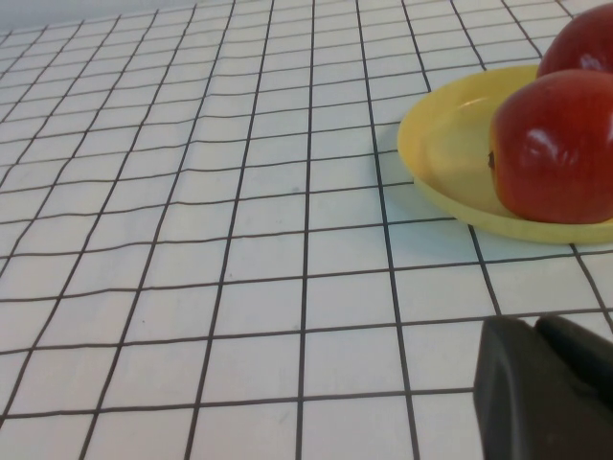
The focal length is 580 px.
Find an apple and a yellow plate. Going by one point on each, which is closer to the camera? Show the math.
Apple: pixel (556, 144), depth: about 27.0 cm
Yellow plate: pixel (445, 154), depth: about 38.7 cm
Compare the depths: 27.0 < 38.7
Closer: apple
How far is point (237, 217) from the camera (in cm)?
37.4
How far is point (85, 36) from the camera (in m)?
0.703
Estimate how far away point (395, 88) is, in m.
0.477
